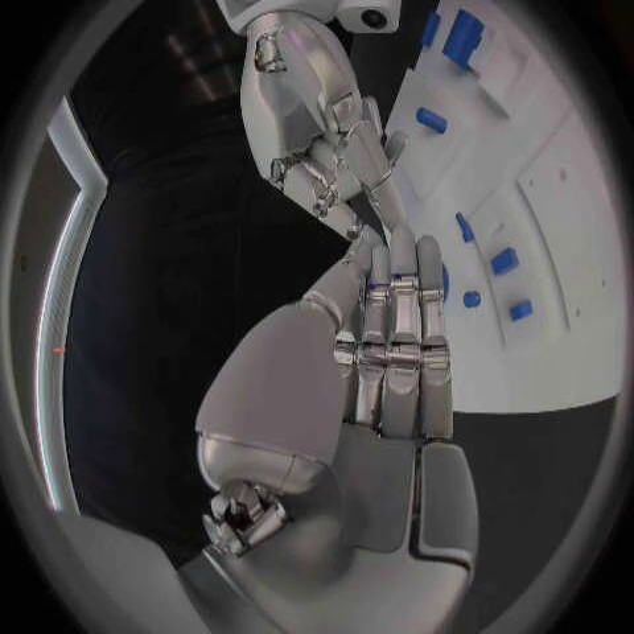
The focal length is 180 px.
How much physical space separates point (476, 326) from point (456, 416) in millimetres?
93

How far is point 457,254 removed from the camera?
6.24 inches

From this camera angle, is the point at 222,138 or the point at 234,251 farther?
the point at 222,138

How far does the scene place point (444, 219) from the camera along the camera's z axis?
0.168 m

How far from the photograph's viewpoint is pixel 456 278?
0.539ft

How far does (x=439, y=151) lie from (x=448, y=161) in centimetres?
1.9

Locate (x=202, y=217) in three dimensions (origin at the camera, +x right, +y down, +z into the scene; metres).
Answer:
(-0.536, -0.378, 0.674)

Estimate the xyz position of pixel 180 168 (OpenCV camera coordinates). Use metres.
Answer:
(-0.867, -0.758, 0.766)

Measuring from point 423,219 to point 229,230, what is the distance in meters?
0.713

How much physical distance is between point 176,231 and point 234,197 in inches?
12.30

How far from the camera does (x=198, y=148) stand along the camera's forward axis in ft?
2.646

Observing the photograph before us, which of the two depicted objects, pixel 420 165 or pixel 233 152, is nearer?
pixel 420 165

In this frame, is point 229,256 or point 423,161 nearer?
point 423,161

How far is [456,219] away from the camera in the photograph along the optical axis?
153 mm

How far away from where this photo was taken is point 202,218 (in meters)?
0.672

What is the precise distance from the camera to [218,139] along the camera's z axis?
821mm

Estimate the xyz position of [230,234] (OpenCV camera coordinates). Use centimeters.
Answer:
(-36.4, -28.0, 65.4)

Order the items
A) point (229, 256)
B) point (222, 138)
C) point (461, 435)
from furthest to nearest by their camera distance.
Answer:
1. point (222, 138)
2. point (229, 256)
3. point (461, 435)

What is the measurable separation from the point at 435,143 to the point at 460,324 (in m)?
0.179

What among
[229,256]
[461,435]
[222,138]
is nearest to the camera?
[461,435]

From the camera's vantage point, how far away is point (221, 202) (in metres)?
0.697

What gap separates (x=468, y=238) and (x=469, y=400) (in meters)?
0.142

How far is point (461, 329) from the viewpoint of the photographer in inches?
6.40
